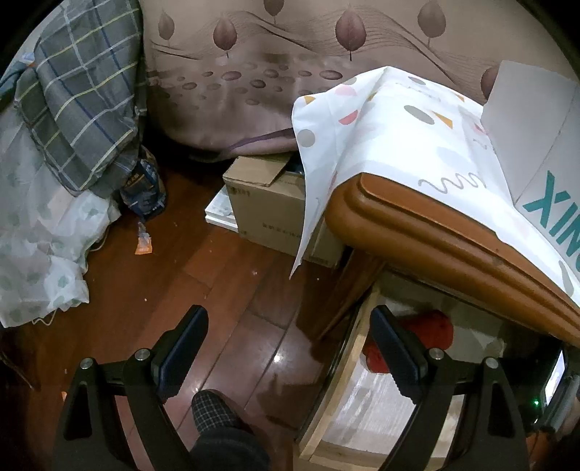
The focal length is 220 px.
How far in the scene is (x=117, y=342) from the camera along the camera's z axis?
0.465 m

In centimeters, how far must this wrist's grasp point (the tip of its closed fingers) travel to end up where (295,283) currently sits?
45.6

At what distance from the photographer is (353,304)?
261mm

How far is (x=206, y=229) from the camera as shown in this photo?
2.225 ft

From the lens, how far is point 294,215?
1.557 ft

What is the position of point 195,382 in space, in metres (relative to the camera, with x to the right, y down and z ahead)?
(-0.228, 0.334, 0.439)

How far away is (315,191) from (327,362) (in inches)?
15.24

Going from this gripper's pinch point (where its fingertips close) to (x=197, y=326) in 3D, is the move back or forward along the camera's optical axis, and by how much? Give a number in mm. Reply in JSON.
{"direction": "back", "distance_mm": 38}

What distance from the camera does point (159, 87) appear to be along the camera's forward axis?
0.440 m

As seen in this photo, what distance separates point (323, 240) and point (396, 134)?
404 millimetres

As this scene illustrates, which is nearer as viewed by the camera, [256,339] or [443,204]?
[443,204]

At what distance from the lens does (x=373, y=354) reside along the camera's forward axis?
24.0 centimetres

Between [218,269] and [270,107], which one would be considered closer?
[270,107]

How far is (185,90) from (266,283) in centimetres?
56.7

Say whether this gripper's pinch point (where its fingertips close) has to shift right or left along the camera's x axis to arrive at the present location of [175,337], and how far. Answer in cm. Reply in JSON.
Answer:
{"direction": "left", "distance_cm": 4.6}

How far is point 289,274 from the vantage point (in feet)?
1.962

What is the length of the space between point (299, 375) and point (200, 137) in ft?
2.263

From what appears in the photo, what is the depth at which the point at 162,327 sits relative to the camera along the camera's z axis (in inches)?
19.91

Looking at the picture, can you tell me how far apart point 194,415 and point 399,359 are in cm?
50.4

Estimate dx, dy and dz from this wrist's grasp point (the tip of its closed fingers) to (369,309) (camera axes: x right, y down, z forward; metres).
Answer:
(0.085, 0.032, 0.087)

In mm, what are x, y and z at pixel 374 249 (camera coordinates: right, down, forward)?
(41, 2, 102)

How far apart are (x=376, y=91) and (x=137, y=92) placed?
78.8cm

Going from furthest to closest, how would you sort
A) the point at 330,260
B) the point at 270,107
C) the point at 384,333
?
1. the point at 330,260
2. the point at 270,107
3. the point at 384,333

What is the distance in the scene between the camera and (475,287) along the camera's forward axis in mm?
86

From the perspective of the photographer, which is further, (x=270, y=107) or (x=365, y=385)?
(x=270, y=107)

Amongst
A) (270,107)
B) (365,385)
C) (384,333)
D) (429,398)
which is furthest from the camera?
(270,107)

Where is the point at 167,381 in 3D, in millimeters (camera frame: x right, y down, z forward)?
(-44, 49, 61)
